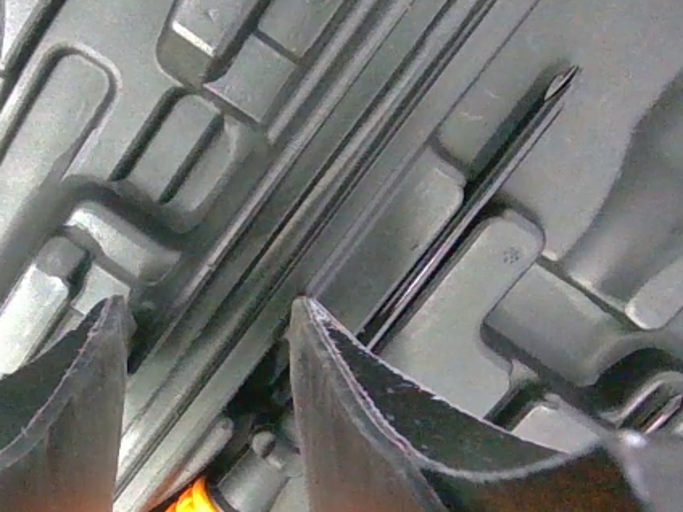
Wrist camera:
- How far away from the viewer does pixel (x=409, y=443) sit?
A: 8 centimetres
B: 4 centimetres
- A
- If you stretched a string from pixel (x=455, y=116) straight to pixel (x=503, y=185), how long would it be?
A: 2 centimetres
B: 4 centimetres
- A
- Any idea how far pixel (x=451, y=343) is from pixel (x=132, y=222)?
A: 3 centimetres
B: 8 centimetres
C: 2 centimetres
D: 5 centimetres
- B
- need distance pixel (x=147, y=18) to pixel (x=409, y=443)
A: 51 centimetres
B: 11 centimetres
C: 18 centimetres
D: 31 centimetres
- B
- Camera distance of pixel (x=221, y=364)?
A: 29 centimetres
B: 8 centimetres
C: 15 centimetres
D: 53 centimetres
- C
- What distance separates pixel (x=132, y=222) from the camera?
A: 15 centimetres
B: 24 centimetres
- A
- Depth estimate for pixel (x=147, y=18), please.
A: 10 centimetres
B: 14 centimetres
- B
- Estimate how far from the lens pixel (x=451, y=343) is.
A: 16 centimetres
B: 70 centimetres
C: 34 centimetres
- A
